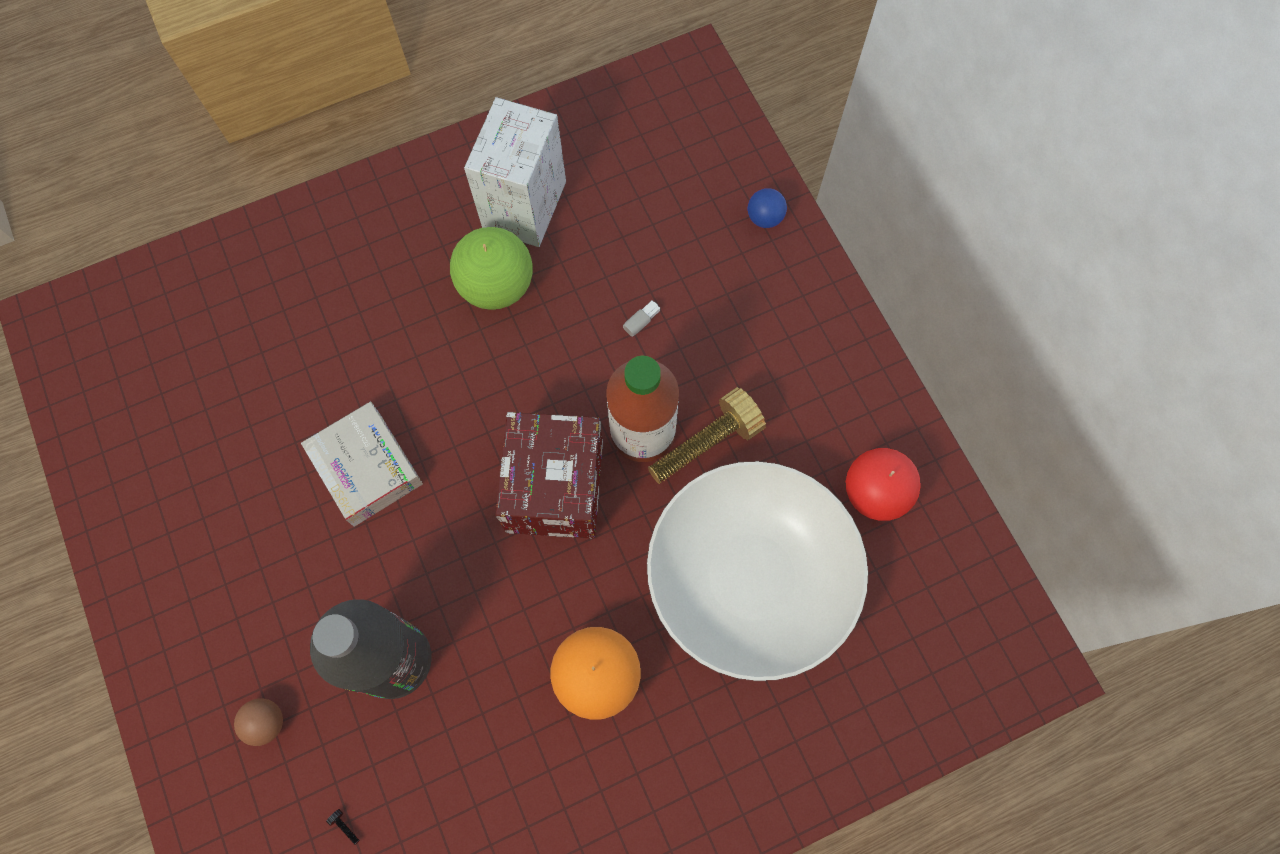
Operator: Does the camera see the point at (1039, 193) at a greater distance than the box @ (361, 464)? Return a boolean.
Robot: True
Operator: Along the viewing direction, how far away is the ball @ (258, 722)? No need to be exact.
Robot: The estimated depth of the ball @ (258, 722) from the camera is 87 cm.
Operator: Is the gap between the camera and the bowl @ (757, 571) smaller than 60 cm? Return a boolean.
Robot: False
Operator: Checking: how far is the point at (584, 683) from my camera right now? No need to be exact.
Robot: As far as I can tell, the point at (584, 683) is 85 cm from the camera.
Operator: Determine whether the bolt @ (342, 825) is positioned at a distance of less than 200 cm from the camera. Return a boolean.
Robot: True
Operator: Is distance camera to the point at (40, 61) smaller than 300 cm? Return a boolean.
Robot: True
